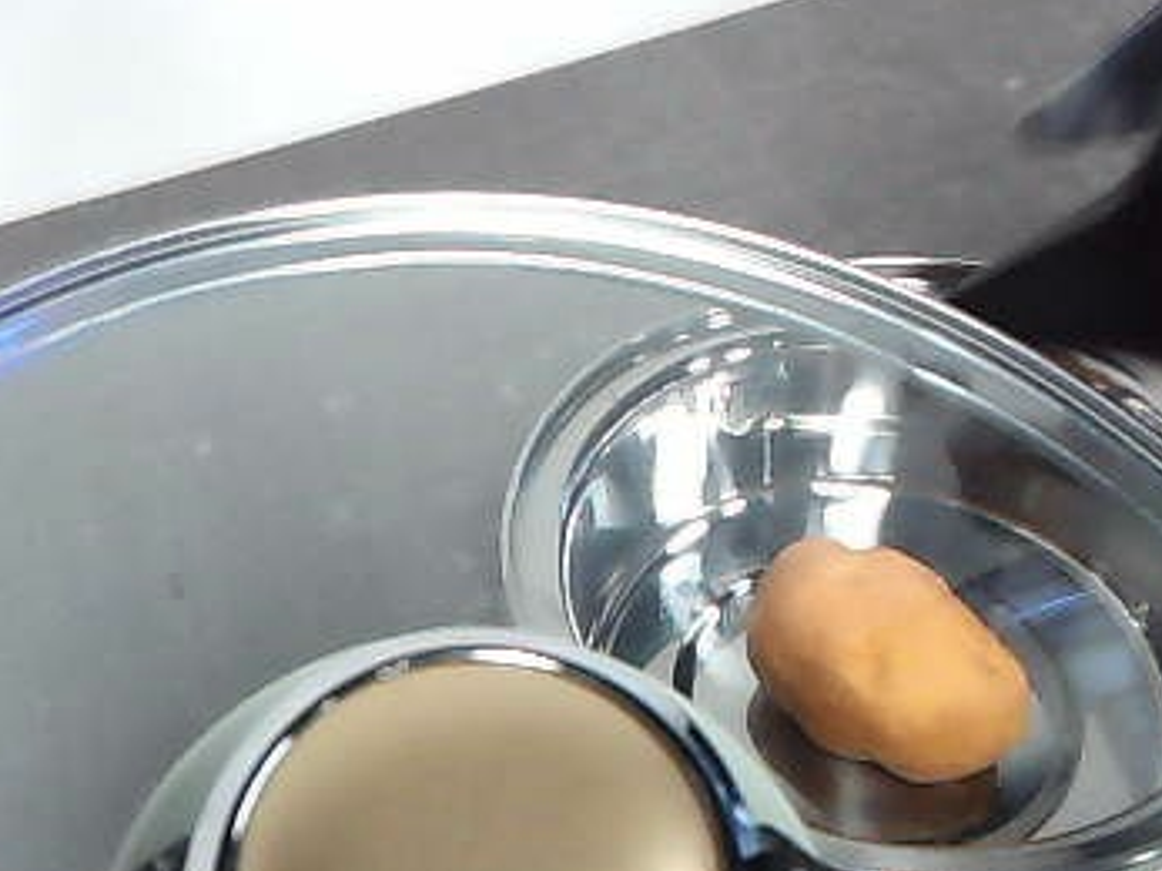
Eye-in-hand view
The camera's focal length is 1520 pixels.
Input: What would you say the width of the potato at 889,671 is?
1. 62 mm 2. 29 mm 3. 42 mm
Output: 1. 62 mm
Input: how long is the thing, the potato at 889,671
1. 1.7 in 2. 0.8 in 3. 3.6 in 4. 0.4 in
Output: 3. 3.6 in
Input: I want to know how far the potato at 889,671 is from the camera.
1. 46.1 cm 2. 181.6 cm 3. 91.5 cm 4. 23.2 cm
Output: 1. 46.1 cm
